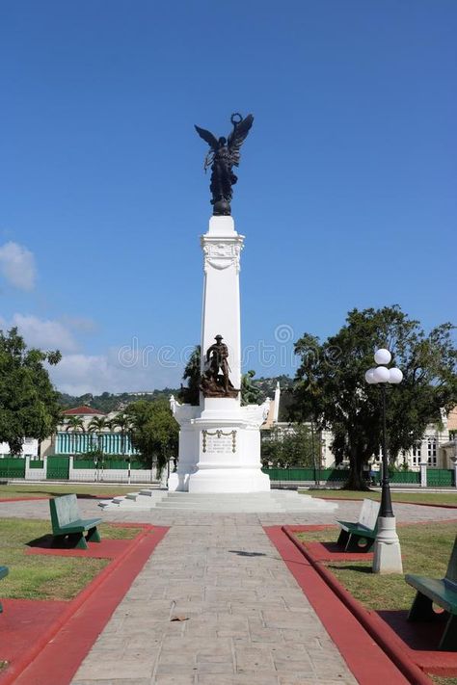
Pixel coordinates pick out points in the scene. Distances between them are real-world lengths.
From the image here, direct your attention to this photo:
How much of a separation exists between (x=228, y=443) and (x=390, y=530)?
13.5 m

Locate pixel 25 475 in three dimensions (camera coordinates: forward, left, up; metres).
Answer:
(61.22, 17.35, -11.37)

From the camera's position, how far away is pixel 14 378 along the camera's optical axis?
44.5 m

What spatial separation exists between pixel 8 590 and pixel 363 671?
15.5 feet

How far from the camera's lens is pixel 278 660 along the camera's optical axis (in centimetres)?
619

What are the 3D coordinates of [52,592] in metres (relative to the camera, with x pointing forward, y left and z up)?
(8.82, 2.17, -3.08)

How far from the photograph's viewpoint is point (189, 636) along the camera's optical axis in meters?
6.88

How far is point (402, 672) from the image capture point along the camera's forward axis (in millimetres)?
5992

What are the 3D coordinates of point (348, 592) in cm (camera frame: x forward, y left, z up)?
(894, -150, -313)

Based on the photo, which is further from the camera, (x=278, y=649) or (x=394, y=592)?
(x=394, y=592)

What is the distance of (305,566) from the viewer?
11430mm

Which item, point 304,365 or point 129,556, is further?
point 304,365

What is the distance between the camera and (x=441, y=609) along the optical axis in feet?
26.7

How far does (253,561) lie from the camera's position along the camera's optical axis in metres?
11.7

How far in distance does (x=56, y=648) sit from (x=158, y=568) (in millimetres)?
4333

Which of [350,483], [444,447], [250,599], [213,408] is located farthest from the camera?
[444,447]

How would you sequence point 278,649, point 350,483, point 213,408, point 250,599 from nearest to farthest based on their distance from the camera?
point 278,649 < point 250,599 < point 213,408 < point 350,483

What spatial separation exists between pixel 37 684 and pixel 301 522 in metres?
13.3

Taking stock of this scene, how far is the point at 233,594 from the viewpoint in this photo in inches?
349

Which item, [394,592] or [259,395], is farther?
[259,395]

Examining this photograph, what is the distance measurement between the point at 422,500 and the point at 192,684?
91.8ft

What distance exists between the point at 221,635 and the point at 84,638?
1322mm

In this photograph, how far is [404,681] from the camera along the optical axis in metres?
5.78
